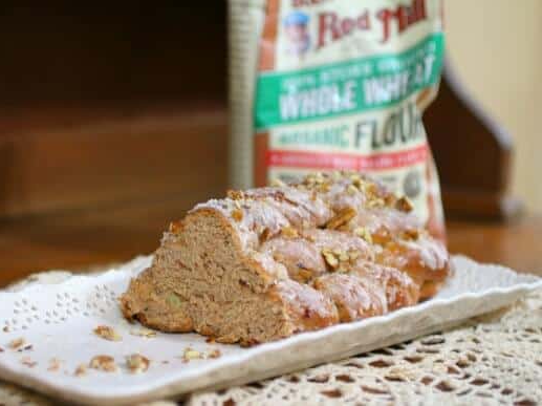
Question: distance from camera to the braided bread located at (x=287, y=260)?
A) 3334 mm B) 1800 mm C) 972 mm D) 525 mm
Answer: C

